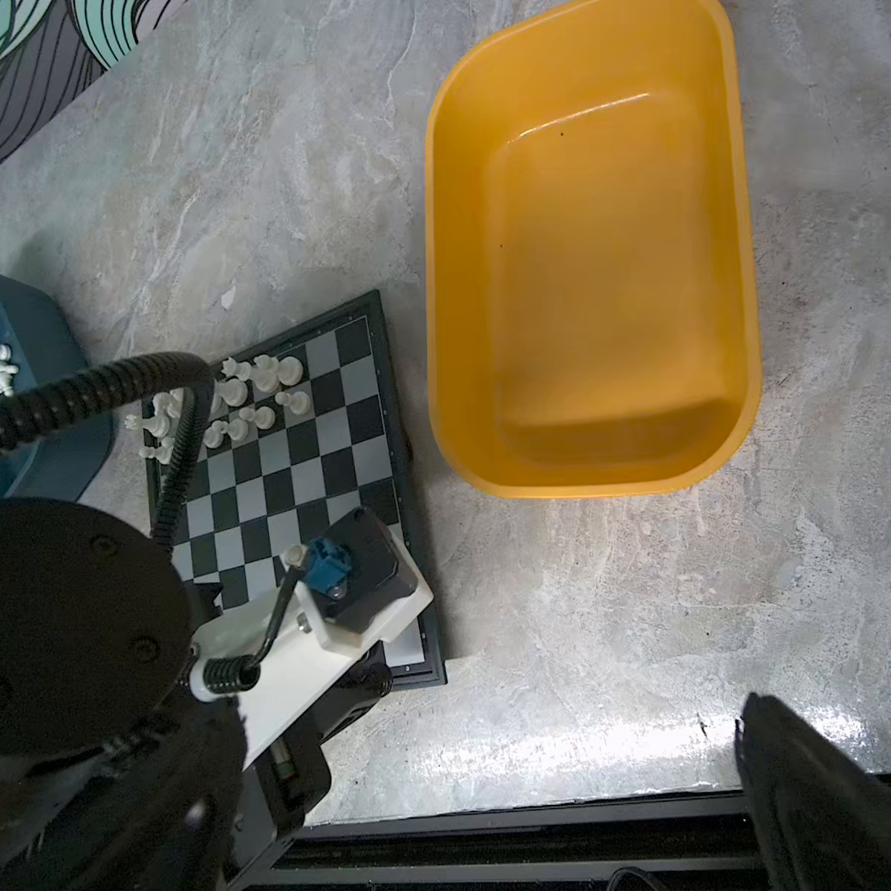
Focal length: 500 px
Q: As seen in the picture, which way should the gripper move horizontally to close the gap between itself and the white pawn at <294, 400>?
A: left
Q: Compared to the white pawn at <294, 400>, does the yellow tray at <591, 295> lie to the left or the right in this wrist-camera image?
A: right
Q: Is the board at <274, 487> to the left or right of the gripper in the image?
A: left
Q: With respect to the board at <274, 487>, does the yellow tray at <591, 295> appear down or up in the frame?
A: up
